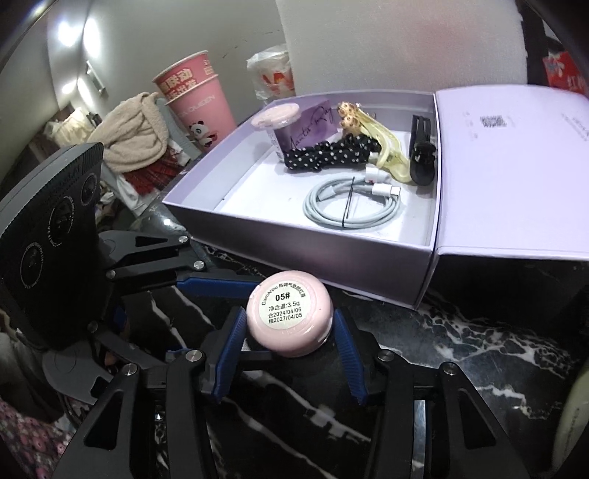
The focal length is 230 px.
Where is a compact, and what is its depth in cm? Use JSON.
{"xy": [289, 319], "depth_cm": 11.2}
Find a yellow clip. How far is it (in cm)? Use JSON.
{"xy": [387, 147], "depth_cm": 16.6}
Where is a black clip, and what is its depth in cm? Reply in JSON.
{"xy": [422, 155], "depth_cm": 14.8}
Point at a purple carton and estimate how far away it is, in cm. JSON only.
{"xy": [313, 128], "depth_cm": 23.6}
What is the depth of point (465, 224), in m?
0.07
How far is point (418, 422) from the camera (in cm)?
7.8
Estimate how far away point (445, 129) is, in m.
0.11
